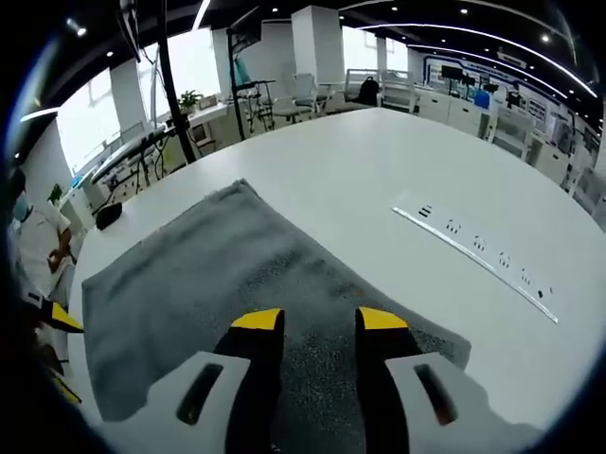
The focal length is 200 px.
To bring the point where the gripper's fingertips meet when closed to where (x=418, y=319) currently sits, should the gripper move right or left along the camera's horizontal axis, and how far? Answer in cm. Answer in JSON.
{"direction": "right", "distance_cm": 7.3}

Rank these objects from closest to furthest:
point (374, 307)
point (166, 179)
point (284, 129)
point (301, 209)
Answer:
1. point (374, 307)
2. point (301, 209)
3. point (166, 179)
4. point (284, 129)

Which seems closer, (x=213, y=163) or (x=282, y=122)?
(x=213, y=163)

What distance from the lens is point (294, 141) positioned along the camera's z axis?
17.74 inches

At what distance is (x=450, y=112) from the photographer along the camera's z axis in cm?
163.5

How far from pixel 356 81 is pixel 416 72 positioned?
4.166 metres

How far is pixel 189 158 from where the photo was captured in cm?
62.1

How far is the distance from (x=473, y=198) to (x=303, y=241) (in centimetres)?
27.2

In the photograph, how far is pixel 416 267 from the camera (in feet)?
0.557

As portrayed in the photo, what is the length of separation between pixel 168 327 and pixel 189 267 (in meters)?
0.076

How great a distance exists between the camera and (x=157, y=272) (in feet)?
0.604

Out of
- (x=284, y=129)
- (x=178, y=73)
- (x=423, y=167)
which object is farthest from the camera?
(x=178, y=73)

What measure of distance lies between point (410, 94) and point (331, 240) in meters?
2.613

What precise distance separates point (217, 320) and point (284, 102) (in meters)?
3.272

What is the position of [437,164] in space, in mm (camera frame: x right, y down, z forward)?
(243, -110, 325)

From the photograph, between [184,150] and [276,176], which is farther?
[184,150]

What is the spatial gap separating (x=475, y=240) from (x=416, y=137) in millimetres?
359

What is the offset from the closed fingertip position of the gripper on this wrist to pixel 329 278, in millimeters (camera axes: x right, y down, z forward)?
(4, -4, 44)

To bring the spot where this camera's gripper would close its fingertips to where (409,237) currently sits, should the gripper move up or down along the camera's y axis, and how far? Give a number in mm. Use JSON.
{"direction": "up", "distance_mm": 36}

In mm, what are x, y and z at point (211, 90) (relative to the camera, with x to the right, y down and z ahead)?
(-2196, -2820, 3252)

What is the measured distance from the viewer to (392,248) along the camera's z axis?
0.625 ft

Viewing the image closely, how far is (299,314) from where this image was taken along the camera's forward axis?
147 millimetres

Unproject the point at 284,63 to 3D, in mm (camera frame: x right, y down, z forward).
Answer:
(-683, -3764, 3696)

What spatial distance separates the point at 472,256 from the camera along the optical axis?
0.542 ft

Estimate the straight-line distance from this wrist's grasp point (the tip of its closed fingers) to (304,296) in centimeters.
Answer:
3.8

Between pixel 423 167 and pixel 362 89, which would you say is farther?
pixel 362 89

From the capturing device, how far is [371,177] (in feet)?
0.970
